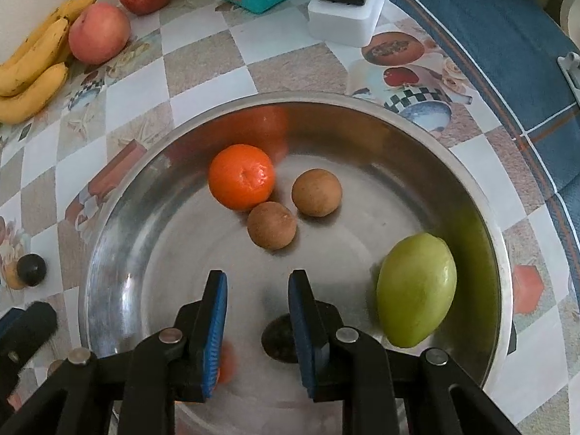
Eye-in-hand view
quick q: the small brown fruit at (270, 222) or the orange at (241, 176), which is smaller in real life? the small brown fruit
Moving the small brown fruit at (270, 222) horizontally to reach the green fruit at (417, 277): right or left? right
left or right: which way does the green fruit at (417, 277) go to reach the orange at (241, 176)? left
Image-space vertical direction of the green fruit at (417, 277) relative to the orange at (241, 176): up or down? down
